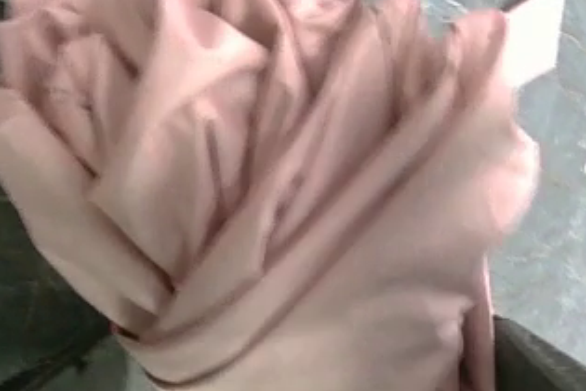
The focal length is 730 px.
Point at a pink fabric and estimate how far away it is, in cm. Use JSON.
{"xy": [276, 175], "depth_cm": 10.2}
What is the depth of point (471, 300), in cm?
12.4
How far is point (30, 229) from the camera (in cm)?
10.7
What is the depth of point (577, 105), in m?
0.29
